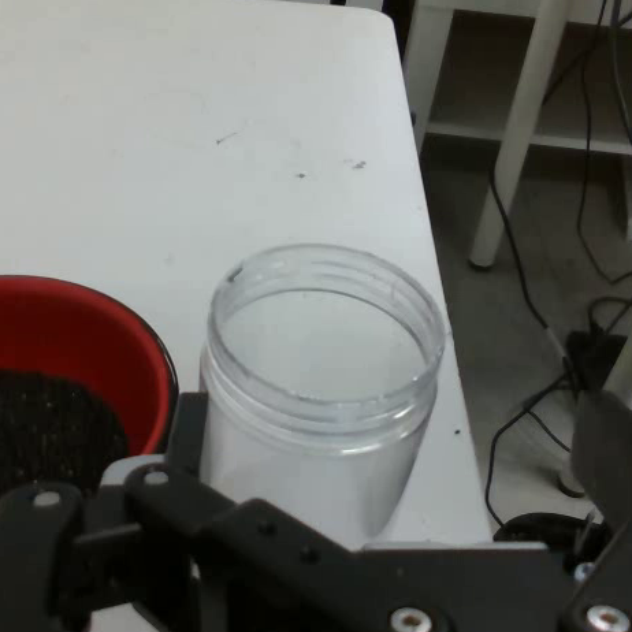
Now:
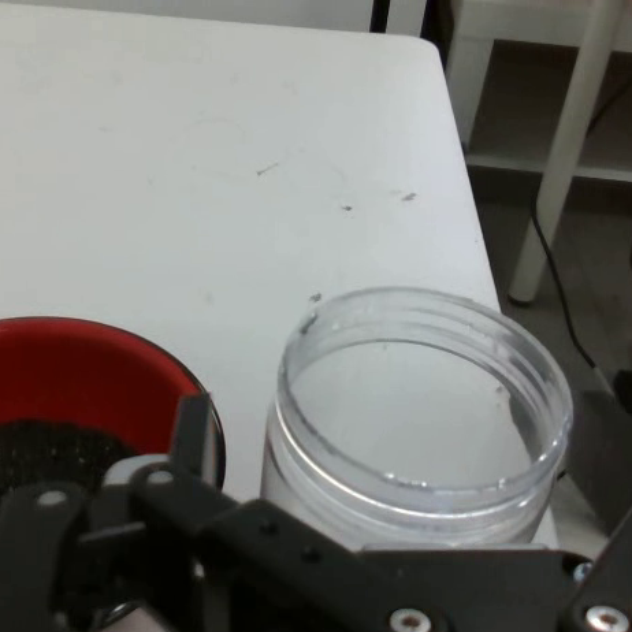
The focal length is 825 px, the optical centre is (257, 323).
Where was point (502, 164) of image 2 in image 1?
[463, 132]
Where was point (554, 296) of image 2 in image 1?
[511, 260]
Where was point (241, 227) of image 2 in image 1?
[200, 193]
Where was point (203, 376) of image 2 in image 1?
[161, 330]
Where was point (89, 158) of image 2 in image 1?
[55, 126]
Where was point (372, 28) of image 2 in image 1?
[332, 1]
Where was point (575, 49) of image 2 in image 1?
[531, 20]
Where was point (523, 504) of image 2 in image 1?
[401, 414]
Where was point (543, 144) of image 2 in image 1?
[502, 112]
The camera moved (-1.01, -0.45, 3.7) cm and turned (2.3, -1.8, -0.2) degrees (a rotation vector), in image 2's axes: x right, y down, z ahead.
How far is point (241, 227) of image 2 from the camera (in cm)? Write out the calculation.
In image 1: (200, 193)
Lens distortion: small
Without the rotation = (200, 193) rotated by (-2.3, 1.8, 0.2) degrees = (227, 227)
Shift in x = 227 − 241 = -14 px
Pixels from centre = 227 − 257 = -30 px
Depth = (focal length × move right − pixels from centre × move ahead) ÷ shift = (825 × (-1.01) − (-30) × 3.7) ÷ (-14) = (-833.25 − (-111)) ÷ (-14) = -722.25 ÷ (-14) = 51.6 cm
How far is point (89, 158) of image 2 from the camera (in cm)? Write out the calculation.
In image 1: (55, 126)
Lens distortion: small
Without the rotation = (55, 126) rotated by (-2.3, 1.8, 0.2) degrees = (85, 161)
Shift in x = 85 − 89 = -4 px, too small to triangulate
Estimated depth ≈ 58.1 cm
